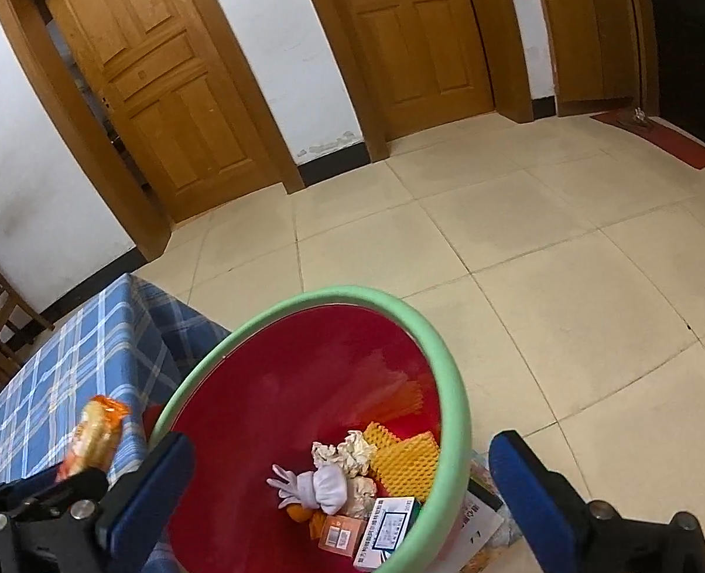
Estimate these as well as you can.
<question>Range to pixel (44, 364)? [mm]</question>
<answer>~352 mm</answer>
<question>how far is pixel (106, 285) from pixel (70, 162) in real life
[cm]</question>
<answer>~81.6 cm</answer>
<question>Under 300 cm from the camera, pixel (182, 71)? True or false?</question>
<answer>true</answer>
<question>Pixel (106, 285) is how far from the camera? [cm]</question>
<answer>~184.6 cm</answer>
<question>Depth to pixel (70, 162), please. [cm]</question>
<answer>~135.3 cm</answer>
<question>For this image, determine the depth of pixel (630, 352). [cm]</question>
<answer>~66.1 cm</answer>
